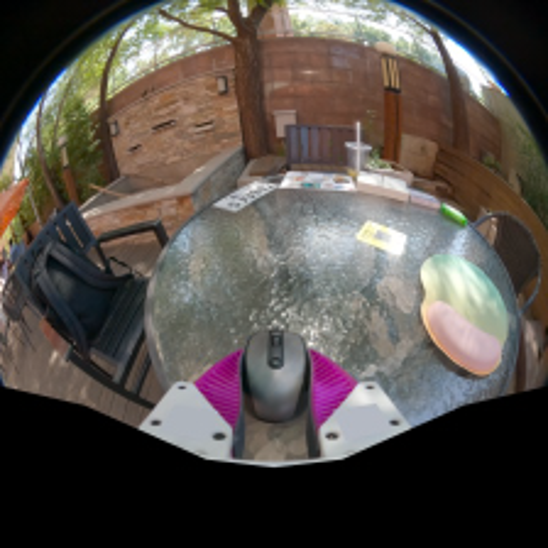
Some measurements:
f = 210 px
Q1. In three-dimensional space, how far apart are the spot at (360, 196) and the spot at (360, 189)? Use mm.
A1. It comes to 37mm.

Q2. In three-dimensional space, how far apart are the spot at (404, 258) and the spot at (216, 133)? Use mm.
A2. It comes to 3350mm.

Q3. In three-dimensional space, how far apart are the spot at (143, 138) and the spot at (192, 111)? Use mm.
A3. It comes to 1083mm.

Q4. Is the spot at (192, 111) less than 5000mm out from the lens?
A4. Yes

